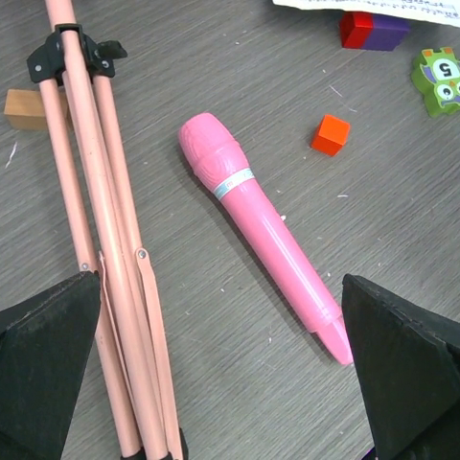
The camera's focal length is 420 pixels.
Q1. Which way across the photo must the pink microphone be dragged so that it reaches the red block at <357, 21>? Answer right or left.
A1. Right.

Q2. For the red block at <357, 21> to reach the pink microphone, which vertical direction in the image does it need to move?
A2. Down.

